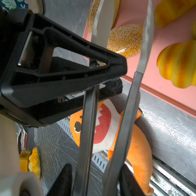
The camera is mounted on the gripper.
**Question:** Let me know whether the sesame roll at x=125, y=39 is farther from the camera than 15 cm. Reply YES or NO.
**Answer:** YES

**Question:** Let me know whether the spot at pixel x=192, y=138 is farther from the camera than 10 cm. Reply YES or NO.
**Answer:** YES

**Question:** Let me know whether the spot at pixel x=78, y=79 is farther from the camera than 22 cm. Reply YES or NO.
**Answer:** NO

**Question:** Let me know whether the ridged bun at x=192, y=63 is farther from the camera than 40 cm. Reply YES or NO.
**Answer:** NO

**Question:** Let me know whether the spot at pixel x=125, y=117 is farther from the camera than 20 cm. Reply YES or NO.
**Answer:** NO

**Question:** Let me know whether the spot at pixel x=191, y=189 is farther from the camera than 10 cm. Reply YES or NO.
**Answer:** YES

